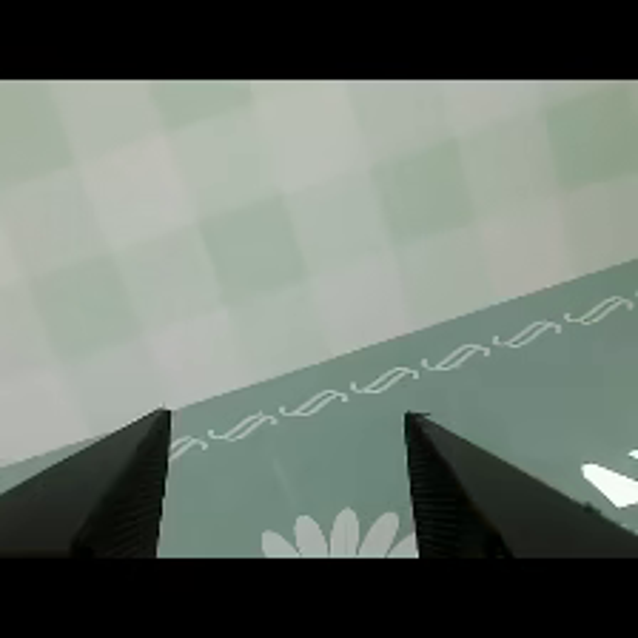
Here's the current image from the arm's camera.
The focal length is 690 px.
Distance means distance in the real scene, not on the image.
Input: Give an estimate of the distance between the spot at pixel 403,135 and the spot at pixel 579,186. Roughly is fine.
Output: Approximately 8 cm.
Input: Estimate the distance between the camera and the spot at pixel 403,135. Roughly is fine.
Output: Approximately 30 cm.
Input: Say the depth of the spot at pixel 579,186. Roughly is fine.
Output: Approximately 30 cm.
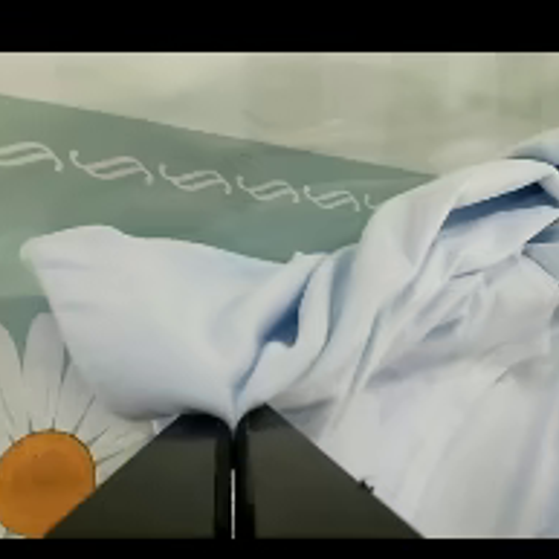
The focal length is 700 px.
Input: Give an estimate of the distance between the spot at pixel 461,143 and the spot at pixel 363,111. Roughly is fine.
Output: Approximately 7 cm.
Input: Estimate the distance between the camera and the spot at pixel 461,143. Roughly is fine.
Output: Approximately 36 cm.
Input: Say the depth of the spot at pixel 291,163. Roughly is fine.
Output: Approximately 30 cm.
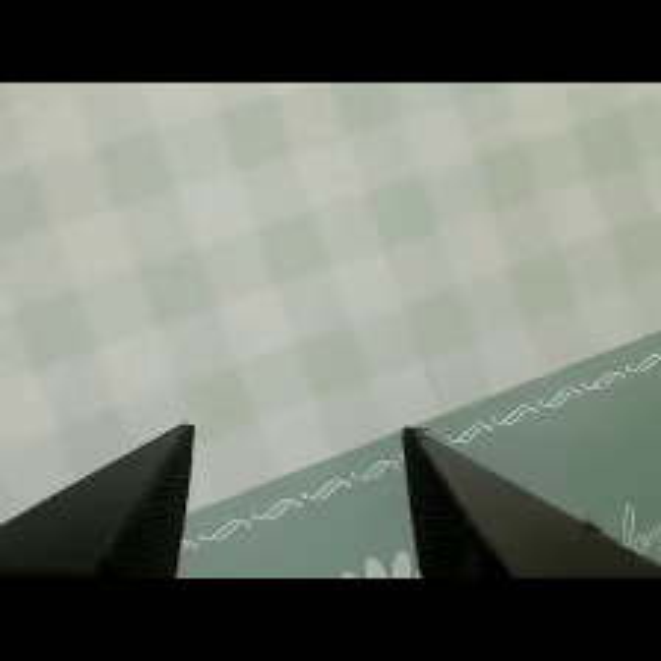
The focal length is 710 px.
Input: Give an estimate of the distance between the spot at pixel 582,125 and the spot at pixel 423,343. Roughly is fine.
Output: Approximately 19 cm.
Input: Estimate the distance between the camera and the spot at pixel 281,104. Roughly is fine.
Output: Approximately 46 cm.
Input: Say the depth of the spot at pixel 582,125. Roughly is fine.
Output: Approximately 49 cm.
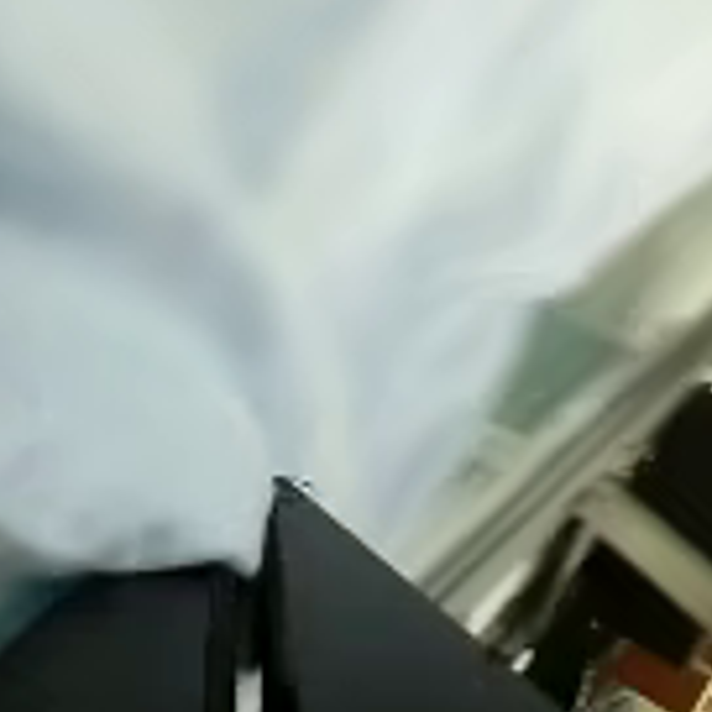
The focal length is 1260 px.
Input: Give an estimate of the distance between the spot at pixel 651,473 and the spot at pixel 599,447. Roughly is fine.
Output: Approximately 7 cm.
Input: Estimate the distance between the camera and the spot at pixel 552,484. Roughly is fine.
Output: Approximately 55 cm.
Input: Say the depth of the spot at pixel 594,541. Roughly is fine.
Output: Approximately 62 cm.
